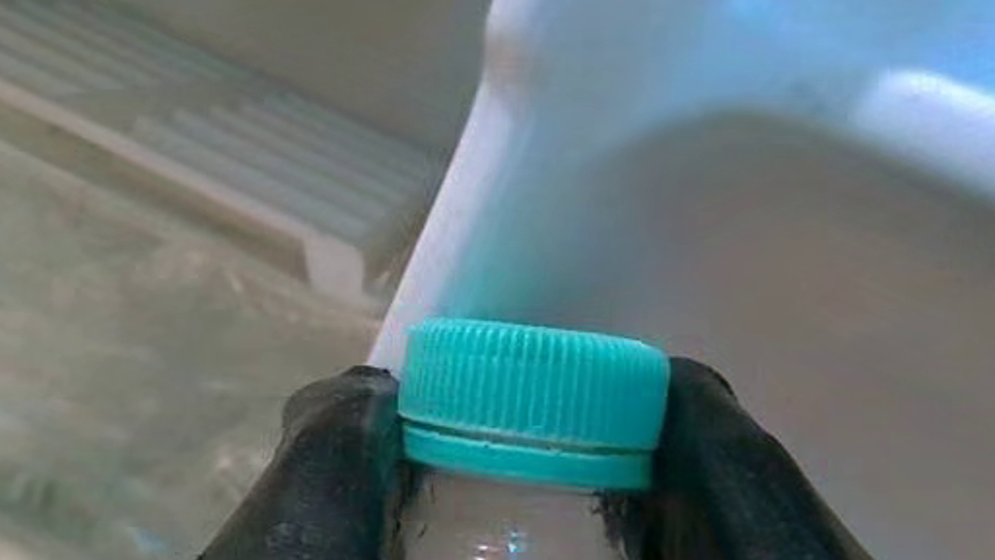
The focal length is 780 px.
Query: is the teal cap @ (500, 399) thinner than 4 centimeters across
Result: yep
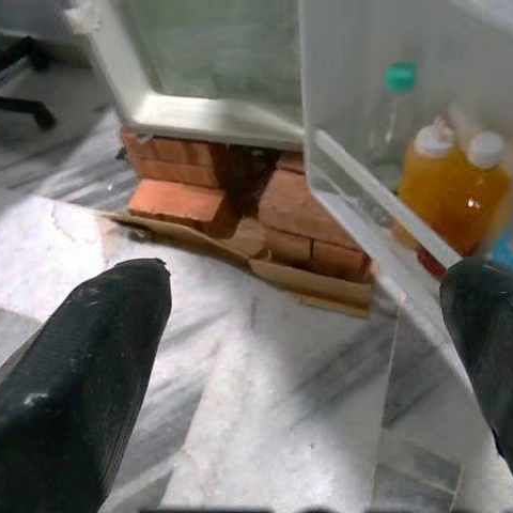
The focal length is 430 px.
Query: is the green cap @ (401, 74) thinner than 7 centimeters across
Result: yep
